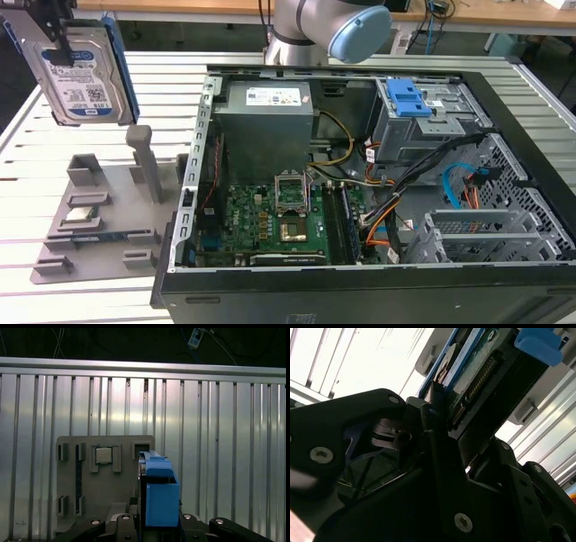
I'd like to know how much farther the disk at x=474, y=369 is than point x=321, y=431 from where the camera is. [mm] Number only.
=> 42
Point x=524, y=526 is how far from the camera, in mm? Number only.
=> 74
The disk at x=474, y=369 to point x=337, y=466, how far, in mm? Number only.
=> 81
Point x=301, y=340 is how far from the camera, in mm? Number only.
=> 363
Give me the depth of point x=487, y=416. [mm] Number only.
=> 114
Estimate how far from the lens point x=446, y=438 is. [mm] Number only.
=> 97
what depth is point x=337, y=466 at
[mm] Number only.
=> 70
